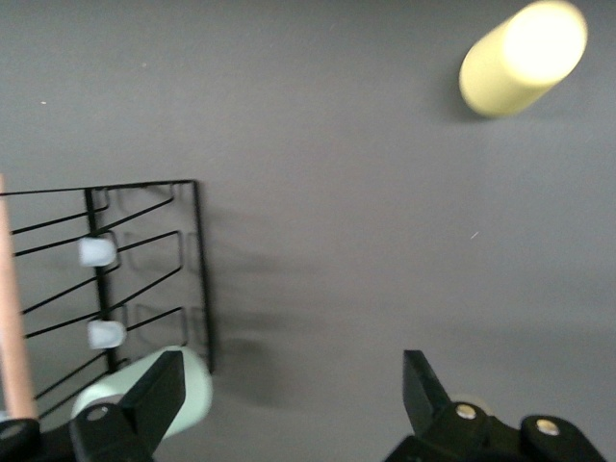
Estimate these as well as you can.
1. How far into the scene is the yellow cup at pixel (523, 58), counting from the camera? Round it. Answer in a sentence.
That's 27 cm.
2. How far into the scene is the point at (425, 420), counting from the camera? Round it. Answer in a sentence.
That's 12 cm.
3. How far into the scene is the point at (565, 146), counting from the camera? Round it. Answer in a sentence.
That's 35 cm.
